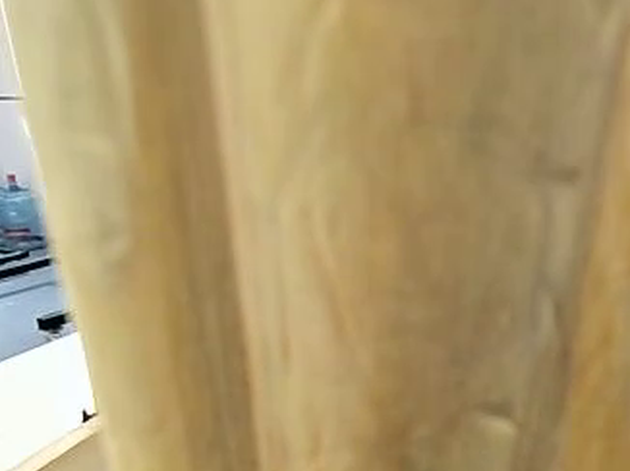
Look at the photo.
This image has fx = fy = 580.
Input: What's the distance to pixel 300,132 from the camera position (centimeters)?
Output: Depth: 4.1 centimeters.
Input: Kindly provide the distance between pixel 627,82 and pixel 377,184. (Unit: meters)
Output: approx 0.017 meters
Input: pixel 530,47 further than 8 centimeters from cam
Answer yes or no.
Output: no
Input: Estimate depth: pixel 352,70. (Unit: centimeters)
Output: Depth: 4.0 centimeters.
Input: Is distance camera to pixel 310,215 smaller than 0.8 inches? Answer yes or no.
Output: no
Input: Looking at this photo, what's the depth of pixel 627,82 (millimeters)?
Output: About 37 millimeters from the camera.
